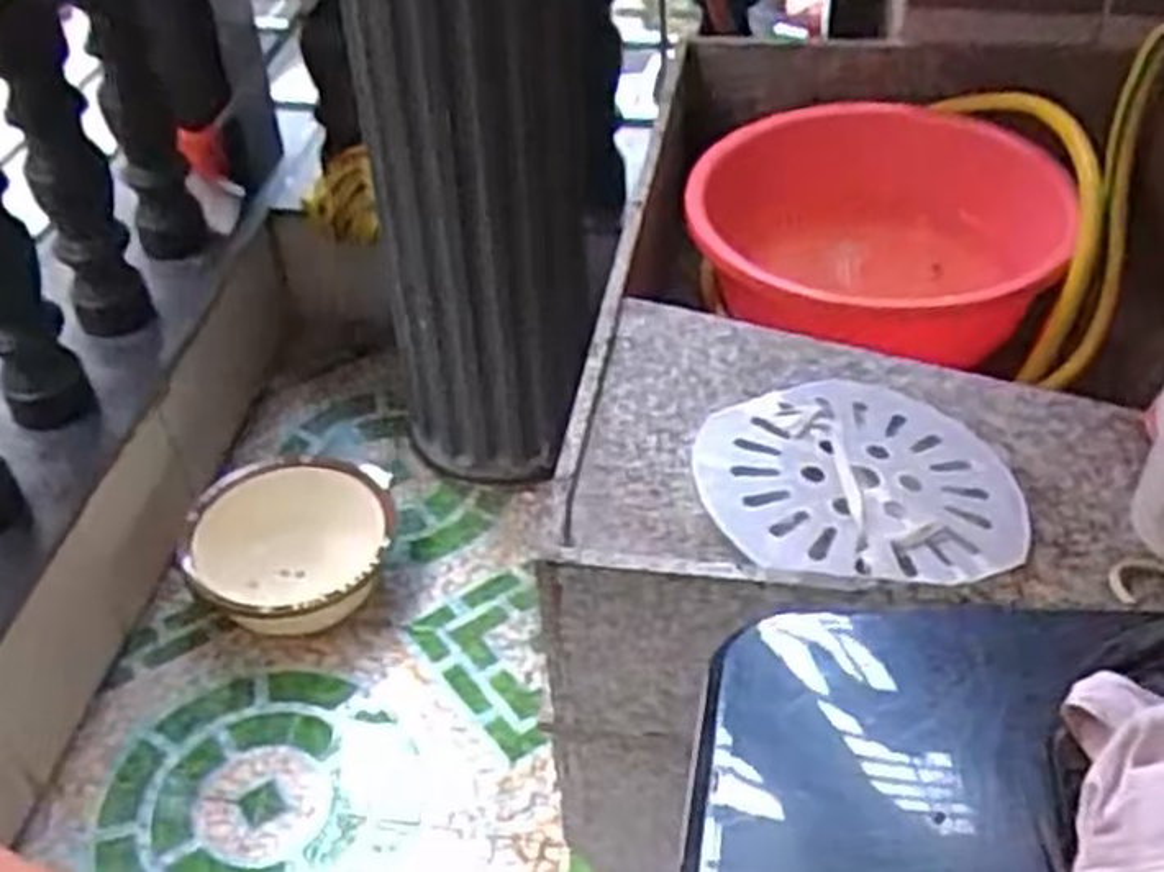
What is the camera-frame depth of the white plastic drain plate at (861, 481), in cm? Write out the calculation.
Edges: (690, 465), (1023, 494)
Physical size parallel to the image plane: about 24.6 cm
Size in the image = sqrt((1023 - 690)^2 + (494 - 465)^2) = 334 px
Focal length: about 1180 px
Depth = focal length * physical size / size in the image = 1180 * 24.6 / 334 = 86.9 cm
